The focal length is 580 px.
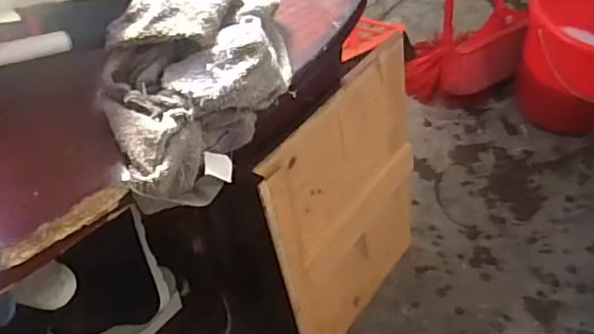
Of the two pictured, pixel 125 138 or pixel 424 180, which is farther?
pixel 424 180

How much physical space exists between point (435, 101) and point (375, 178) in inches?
22.16

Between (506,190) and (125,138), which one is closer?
(125,138)

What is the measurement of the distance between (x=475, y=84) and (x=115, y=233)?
94.3 cm

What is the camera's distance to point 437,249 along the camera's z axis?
44.83 inches

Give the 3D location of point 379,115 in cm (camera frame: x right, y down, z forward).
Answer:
(13.0, -7.8, 88.5)

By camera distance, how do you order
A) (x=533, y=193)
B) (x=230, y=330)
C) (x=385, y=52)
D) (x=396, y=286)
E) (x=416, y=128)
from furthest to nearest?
1. (x=416, y=128)
2. (x=533, y=193)
3. (x=396, y=286)
4. (x=230, y=330)
5. (x=385, y=52)

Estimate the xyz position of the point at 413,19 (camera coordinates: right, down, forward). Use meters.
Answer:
(0.333, -0.415, 1.635)

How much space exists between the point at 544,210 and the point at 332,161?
2.095 ft

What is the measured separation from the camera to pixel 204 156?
50.5cm

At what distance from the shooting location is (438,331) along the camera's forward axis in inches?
40.79

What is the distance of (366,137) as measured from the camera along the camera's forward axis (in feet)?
2.85

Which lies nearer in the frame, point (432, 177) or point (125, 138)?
point (125, 138)

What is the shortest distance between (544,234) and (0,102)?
3.271 ft

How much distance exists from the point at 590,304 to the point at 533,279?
4.91 inches

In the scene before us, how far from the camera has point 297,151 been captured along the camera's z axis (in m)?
0.72

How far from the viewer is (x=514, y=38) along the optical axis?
141.5 cm

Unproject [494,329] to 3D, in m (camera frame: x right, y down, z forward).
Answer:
(0.368, 0.300, 1.020)

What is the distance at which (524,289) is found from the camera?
1.07 meters

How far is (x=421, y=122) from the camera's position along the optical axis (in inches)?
53.89

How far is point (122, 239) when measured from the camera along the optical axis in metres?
0.79

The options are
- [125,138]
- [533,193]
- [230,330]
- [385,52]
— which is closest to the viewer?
[125,138]

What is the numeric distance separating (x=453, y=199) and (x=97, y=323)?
0.77 metres
